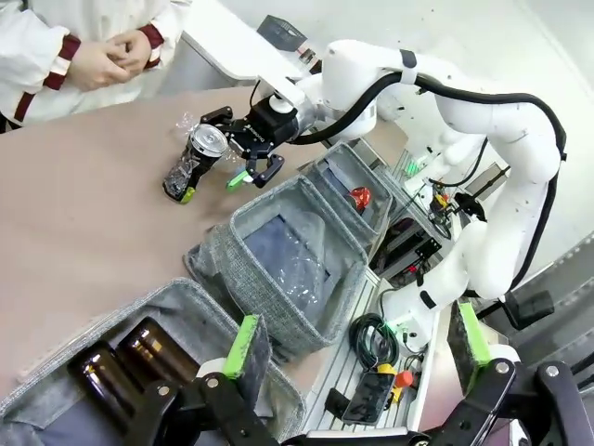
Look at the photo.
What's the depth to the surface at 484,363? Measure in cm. 8.9 cm
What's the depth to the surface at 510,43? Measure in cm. 200.7 cm
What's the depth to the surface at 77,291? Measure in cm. 33.0 cm
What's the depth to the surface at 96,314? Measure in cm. 33.2 cm
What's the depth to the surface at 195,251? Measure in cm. 48.2 cm
